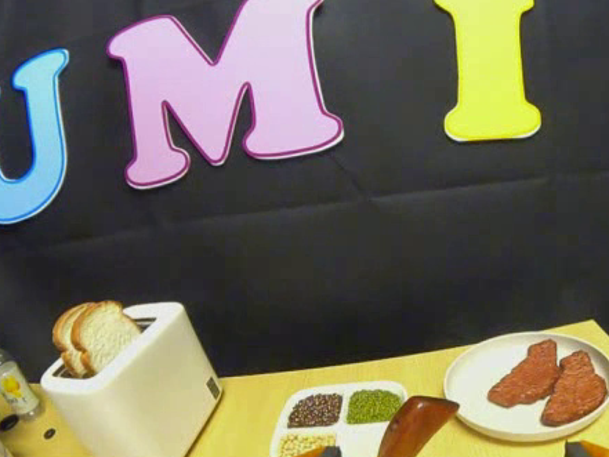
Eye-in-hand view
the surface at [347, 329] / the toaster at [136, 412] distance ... 41 cm
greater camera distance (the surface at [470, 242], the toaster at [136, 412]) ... the surface at [470, 242]
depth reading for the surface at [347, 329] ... 73 cm
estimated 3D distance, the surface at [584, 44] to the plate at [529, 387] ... 63 cm
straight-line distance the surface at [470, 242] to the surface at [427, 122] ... 23 cm
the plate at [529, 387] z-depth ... 42 cm
